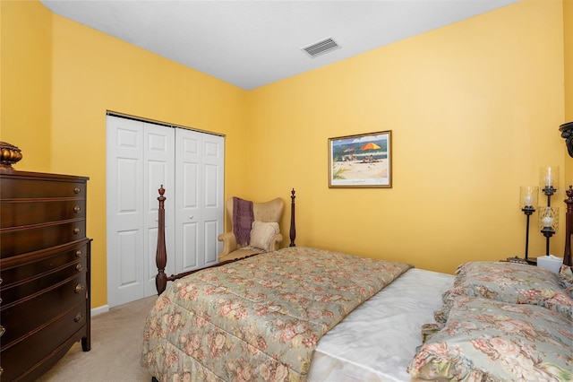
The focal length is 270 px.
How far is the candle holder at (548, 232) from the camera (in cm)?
214.1
